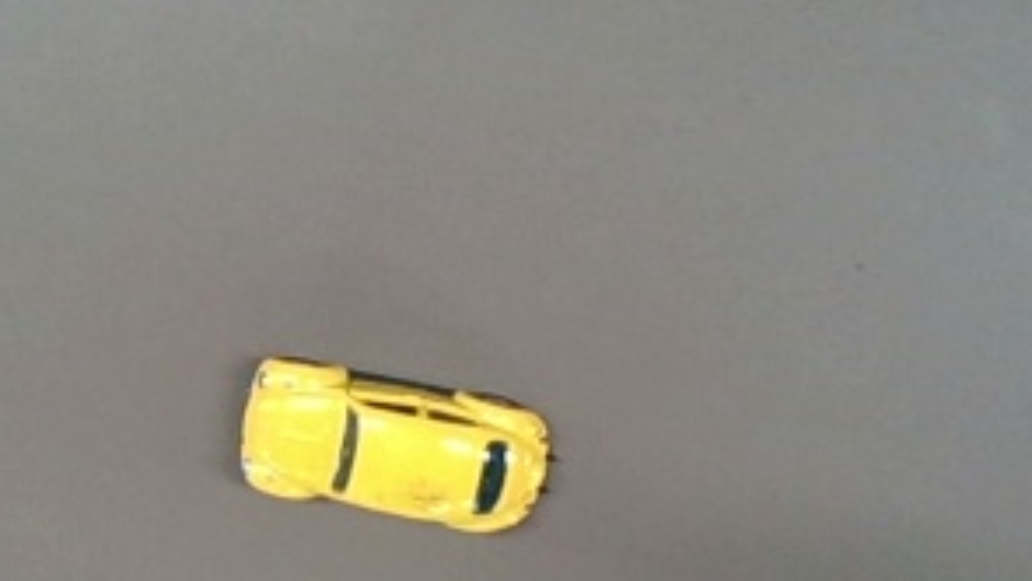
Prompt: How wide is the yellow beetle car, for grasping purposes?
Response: 4 centimeters.

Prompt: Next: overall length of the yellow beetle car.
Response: 11 centimeters.

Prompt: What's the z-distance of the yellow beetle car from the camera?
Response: 45 centimeters.

